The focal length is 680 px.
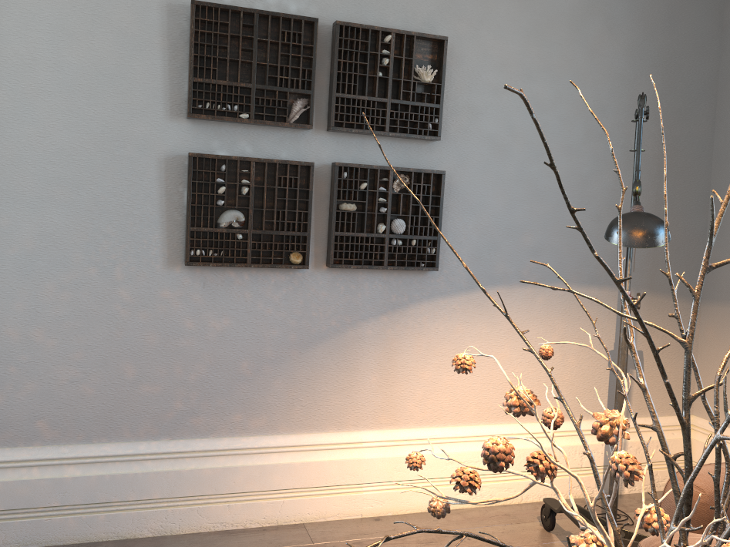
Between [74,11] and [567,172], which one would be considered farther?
[567,172]

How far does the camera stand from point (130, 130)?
98.3 inches

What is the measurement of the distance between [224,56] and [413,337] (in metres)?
1.34

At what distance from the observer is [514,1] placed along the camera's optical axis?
9.57 feet

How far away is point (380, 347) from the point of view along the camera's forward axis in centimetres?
285

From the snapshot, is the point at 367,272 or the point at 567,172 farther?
the point at 567,172

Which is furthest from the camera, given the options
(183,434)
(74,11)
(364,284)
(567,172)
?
(567,172)

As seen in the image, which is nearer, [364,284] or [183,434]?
[183,434]

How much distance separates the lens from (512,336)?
9.94 feet

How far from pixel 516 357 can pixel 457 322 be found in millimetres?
336

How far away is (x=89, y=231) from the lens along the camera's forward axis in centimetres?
248

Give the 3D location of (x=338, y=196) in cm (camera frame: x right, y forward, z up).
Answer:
(-10, 271, 31)

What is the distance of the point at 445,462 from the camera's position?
293 cm

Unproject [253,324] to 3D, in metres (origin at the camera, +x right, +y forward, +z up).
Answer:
(-0.44, 2.68, -0.20)

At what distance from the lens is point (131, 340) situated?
255 cm

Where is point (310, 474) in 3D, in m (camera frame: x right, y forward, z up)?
(-0.22, 2.75, -0.81)

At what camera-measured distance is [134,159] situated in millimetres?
2510

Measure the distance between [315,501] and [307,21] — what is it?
1885 mm

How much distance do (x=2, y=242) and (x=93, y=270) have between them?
0.31 meters

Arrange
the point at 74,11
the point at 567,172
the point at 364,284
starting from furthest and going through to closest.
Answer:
the point at 567,172
the point at 364,284
the point at 74,11

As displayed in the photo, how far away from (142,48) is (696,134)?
99.0 inches

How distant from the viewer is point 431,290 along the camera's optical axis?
2.90 meters

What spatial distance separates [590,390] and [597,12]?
172cm
